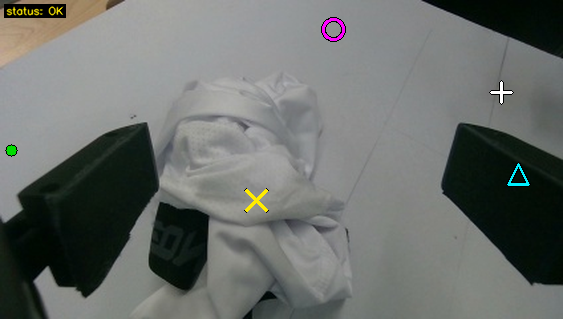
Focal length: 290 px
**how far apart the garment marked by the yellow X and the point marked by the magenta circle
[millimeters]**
Roughly 278 mm in a straight line.

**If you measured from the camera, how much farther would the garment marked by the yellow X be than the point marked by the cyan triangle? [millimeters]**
Estimated 59 mm.

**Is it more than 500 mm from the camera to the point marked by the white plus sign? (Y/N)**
N.

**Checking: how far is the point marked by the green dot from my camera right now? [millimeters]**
Around 206 mm.

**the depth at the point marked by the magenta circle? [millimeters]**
334 mm from the camera.

